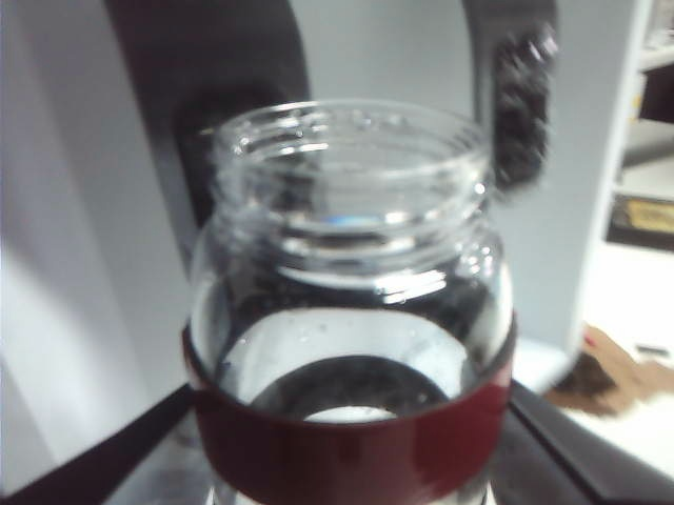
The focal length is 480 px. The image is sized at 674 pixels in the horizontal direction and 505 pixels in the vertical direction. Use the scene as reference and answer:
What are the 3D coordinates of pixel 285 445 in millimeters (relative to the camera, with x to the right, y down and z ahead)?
(-9, 28, 70)

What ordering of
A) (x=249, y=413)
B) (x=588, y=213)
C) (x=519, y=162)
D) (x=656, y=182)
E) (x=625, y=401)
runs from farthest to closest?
(x=656, y=182), (x=625, y=401), (x=588, y=213), (x=519, y=162), (x=249, y=413)

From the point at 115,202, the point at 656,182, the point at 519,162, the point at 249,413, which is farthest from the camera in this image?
the point at 656,182

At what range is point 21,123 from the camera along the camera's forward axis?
9.5 centimetres

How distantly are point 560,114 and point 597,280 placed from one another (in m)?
0.20

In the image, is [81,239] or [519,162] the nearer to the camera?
[81,239]

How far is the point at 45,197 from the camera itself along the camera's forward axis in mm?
106

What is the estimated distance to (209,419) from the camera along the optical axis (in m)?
0.08

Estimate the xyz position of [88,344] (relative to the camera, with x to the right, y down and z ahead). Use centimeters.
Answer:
(-7.1, 2.5, 13.2)

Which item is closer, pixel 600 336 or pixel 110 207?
pixel 110 207

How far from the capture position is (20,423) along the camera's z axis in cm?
11.7

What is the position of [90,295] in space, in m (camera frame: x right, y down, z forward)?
(-0.066, 0.011, 0.124)

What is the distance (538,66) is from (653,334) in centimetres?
23.0

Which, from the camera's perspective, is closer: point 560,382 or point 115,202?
point 115,202

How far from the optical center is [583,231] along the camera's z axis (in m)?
0.23

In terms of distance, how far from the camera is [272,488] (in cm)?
7.4

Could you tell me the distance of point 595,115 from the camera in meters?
0.20

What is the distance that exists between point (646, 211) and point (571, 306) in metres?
0.25

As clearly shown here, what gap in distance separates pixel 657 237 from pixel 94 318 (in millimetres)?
421

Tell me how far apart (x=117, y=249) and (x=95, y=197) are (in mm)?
15

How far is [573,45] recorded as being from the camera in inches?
7.64

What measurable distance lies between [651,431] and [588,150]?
0.16 meters

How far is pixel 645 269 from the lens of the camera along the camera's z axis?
0.37m
